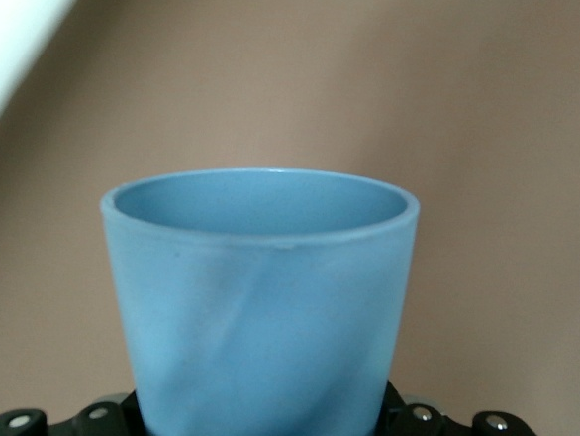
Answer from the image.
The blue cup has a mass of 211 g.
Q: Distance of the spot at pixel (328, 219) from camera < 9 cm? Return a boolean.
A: false
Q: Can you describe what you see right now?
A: A plain blue cup with a wide open rim stands in front of a brownish background, with black gripper parts with metal screws at the bottom on either side.
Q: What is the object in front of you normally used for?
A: Holding drinks
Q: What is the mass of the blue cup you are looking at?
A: The blue cup has a mass of 211 g.
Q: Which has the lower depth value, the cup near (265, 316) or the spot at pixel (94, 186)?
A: Should be the cup near (265, 316).
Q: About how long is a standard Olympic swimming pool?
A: 50 metres
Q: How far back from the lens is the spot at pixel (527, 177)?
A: Approximately 46.9 cm.
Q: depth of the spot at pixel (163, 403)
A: Close to 9.3 cm.
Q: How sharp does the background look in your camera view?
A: Soft and blurry
